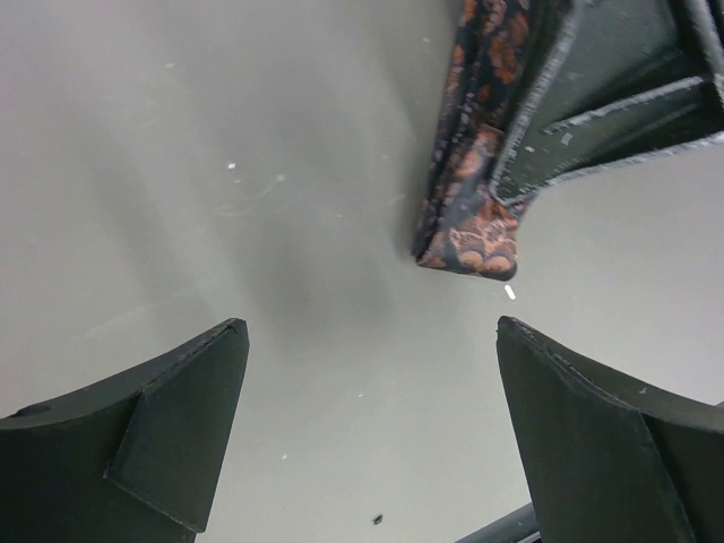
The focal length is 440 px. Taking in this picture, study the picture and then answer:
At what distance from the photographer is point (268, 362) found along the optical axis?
0.681ft

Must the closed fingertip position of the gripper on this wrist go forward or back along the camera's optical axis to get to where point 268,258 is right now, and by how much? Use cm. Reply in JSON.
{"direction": "forward", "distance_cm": 5.0}

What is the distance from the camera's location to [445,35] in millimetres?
195

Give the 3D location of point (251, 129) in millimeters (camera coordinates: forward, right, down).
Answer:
(189, -50, -61)

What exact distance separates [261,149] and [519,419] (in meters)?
0.15

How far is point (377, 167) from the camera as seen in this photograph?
0.658 ft

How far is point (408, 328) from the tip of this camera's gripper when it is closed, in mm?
70

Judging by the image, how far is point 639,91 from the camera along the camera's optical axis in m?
0.14

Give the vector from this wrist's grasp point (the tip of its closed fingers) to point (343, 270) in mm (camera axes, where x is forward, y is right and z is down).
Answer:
(57, -12, -20)

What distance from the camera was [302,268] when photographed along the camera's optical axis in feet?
0.67

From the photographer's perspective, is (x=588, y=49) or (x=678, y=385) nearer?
(x=588, y=49)

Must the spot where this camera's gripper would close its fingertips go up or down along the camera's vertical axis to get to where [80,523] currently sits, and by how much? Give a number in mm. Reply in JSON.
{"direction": "down", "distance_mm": 21}

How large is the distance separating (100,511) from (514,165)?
161 millimetres

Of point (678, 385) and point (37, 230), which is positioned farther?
point (678, 385)

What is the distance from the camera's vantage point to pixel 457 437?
0.753 feet

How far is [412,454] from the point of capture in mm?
227

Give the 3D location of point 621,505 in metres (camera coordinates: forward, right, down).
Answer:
(0.075, 0.043, 0.040)

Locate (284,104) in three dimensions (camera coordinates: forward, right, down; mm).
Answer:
(189, -36, -72)

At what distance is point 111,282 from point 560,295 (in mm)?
213

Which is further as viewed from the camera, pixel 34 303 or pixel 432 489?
pixel 432 489

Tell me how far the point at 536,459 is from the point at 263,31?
0.19 m

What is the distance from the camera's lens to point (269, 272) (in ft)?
0.66

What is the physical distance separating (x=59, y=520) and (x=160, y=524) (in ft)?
0.10

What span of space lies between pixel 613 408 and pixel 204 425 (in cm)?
9.3

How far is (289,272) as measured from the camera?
0.663ft

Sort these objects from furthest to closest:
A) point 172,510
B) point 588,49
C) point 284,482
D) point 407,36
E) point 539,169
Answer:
point 284,482, point 407,36, point 539,169, point 588,49, point 172,510

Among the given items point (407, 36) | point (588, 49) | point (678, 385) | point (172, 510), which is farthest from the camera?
point (678, 385)
